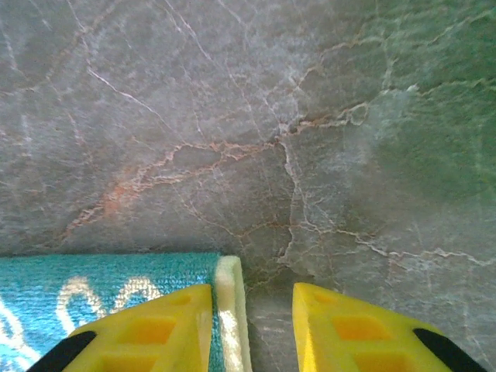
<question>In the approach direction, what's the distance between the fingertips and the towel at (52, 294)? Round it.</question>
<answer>1 cm.</answer>
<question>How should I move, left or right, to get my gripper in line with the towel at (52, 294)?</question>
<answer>Left.</answer>
